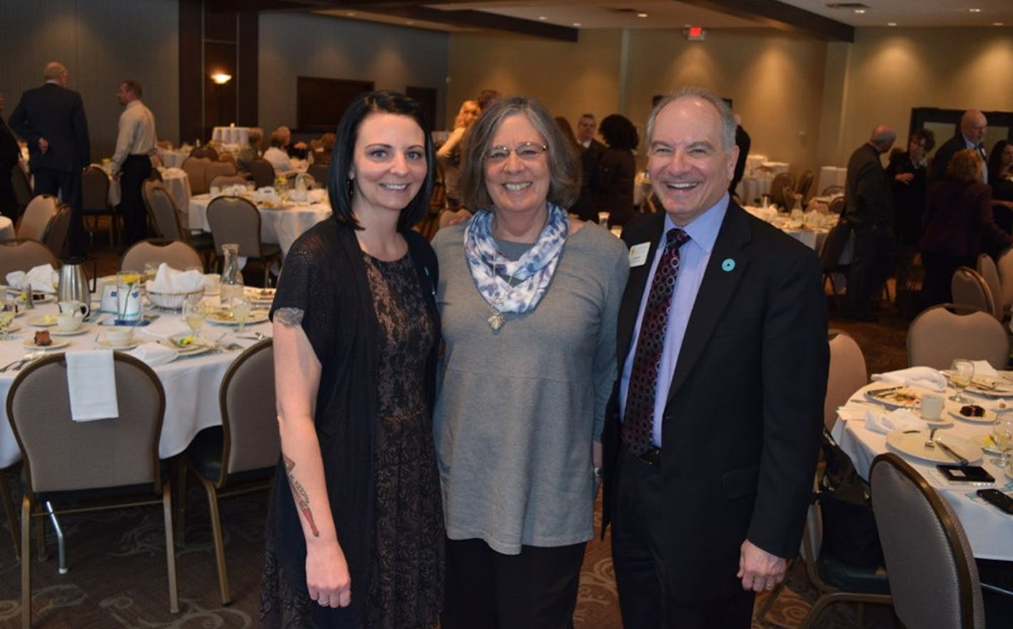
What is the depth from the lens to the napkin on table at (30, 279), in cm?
451.2
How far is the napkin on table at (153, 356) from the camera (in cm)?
354.3
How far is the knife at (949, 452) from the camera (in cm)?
310.0
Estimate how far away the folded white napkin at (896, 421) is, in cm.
339.3
